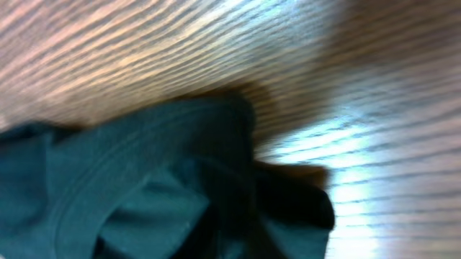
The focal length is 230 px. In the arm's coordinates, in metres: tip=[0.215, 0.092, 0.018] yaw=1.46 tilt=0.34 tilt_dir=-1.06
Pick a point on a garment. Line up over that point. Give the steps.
Garment: pixel (142, 187)
Where the gripper would land: (244, 165)
Gap right in the picture ~ -0.048 m
Gap up in the picture ~ -0.010 m
Picture right, in the arm's axes = (cos(yaw), sin(yaw)) = (cos(1.46), sin(1.46)) = (0.111, 0.994)
Picture up, in the arm's axes = (-sin(yaw), cos(yaw)) = (-0.994, 0.111)
Move = gap right * picture right + gap up * picture up = -0.048 * (0.111, 0.994) + (-0.010) * (-0.994, 0.111) = (0.005, -0.049) m
Goal = tip + move = (0.215, 0.092) + (0.005, -0.049) = (0.220, 0.043) m
Length of the move = sqrt(0.005**2 + (-0.049)**2) = 0.049 m
Lined up already (within 0.02 m)? 0.049 >= 0.02, so no
